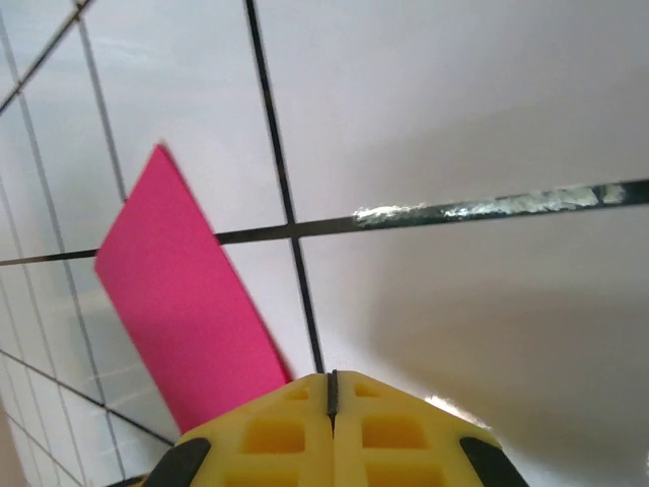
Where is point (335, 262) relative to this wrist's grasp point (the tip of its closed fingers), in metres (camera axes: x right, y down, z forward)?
(0.001, -0.031, 0.011)

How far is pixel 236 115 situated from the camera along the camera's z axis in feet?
0.379

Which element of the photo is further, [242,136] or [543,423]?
[242,136]

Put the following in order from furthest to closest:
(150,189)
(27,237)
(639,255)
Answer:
(27,237)
(150,189)
(639,255)

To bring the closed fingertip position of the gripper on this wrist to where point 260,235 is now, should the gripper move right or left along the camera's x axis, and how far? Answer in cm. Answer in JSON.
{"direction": "left", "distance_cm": 2.1}

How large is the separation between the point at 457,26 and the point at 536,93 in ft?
0.063

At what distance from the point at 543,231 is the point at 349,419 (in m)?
0.048

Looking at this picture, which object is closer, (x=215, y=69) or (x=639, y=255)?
(x=639, y=255)

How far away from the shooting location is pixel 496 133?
73 millimetres

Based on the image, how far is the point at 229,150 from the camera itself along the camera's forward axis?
12.1 cm

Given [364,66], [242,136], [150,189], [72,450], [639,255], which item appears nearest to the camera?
[639,255]

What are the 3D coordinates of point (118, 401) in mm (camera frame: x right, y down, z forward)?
(-123, 92, 237)

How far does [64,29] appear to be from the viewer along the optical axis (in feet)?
0.576

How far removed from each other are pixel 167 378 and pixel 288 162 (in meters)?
0.131

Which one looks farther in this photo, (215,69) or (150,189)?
(150,189)

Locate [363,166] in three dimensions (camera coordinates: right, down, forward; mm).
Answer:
(9, -19, 92)

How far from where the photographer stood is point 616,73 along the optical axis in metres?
0.060

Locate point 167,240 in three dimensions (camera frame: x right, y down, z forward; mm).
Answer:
(-61, -3, 157)

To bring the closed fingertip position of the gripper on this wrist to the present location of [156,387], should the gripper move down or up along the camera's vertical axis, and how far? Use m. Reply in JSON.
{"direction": "down", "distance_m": 0.034}

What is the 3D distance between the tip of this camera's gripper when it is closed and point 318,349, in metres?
0.023

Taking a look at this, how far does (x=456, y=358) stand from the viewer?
0.088 meters

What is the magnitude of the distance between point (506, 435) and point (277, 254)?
0.239ft

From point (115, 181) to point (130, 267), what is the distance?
0.130 feet

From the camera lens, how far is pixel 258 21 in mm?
103

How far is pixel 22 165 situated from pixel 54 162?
61mm

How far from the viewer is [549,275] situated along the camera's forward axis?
7.2cm

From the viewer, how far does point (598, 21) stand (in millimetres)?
60
